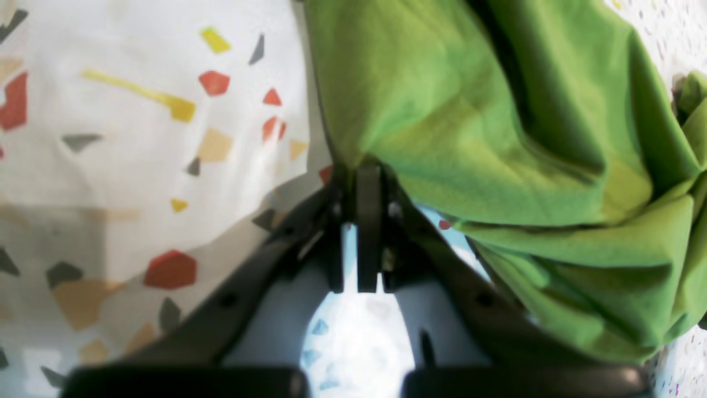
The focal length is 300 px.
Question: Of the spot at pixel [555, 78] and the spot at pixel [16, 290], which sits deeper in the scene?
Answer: the spot at pixel [555, 78]

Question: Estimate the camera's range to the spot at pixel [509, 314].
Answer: approximately 6.0 cm

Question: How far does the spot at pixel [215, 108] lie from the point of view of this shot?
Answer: approximately 10.4 cm

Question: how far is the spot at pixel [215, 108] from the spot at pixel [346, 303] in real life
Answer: approximately 8.9 cm

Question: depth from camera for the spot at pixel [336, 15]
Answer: approximately 11.9 cm

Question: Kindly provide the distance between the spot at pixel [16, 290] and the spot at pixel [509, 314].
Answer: approximately 12.8 cm

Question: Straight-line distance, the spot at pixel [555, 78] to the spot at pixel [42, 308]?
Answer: approximately 22.5 cm

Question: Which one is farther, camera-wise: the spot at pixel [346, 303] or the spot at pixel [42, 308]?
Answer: the spot at pixel [346, 303]

